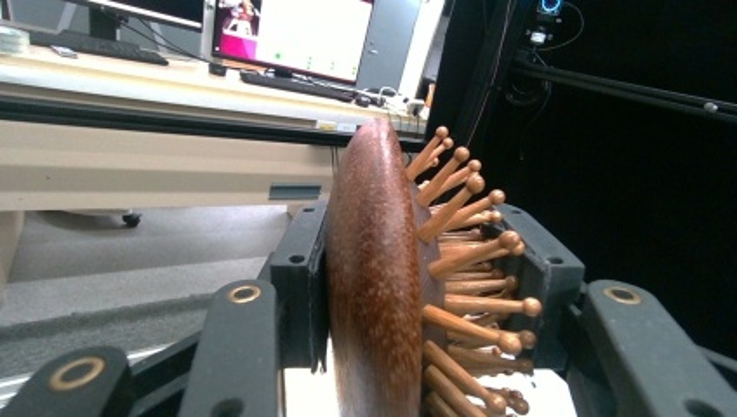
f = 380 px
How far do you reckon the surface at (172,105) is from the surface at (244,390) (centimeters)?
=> around 119.9 centimeters
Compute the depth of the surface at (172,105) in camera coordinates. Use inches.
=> around 42.1 inches
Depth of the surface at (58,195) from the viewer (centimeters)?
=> around 107.5 centimeters
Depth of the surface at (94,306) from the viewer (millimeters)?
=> around 1200 millimeters
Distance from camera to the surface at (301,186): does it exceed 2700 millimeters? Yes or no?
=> no
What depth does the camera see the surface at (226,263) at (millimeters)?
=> around 1580 millimeters
